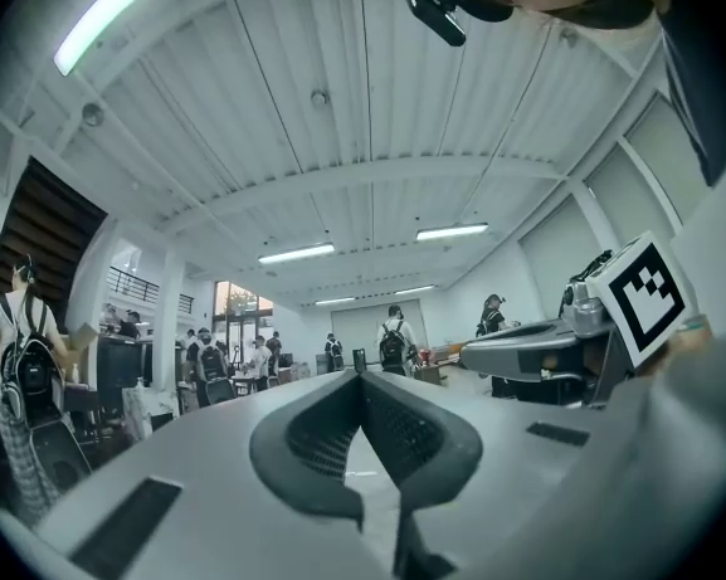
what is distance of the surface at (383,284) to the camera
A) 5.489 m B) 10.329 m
A
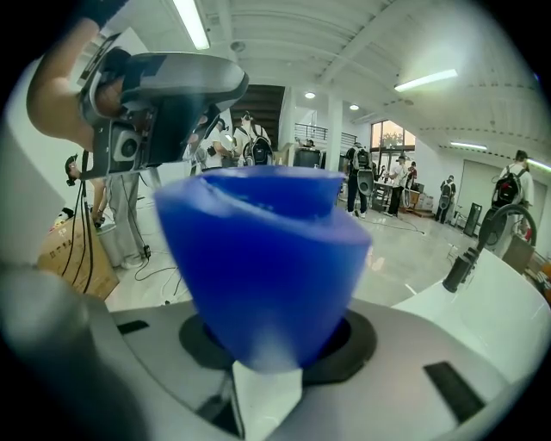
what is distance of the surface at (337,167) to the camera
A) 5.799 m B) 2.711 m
B
